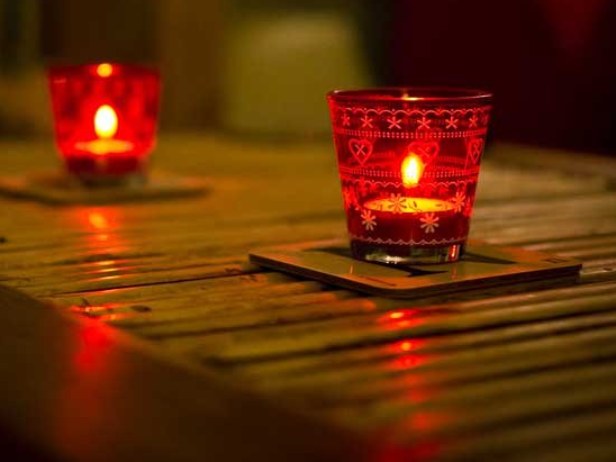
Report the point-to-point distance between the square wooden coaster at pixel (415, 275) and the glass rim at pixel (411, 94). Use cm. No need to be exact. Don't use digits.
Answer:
Nine centimetres.
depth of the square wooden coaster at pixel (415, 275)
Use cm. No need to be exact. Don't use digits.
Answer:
Seventy-three centimetres.
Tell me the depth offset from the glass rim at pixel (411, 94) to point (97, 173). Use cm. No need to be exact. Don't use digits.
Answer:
Twenty centimetres.
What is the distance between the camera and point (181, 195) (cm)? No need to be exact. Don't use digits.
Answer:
Ninety-eight centimetres.
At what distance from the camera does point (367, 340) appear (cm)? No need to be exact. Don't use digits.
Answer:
Sixty-five centimetres.
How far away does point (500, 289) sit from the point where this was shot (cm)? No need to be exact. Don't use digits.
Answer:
Seventy-two centimetres.
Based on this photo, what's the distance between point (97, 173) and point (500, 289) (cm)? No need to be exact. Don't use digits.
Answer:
Thirty-two centimetres.
